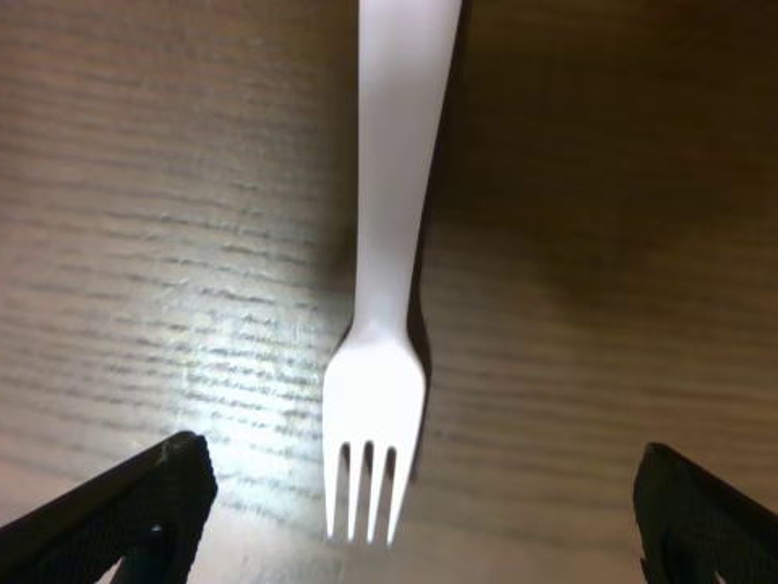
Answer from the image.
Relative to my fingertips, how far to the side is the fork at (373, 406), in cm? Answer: I'd say 1.1 cm left.
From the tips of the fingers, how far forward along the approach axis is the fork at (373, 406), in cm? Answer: I'd say 3.9 cm.
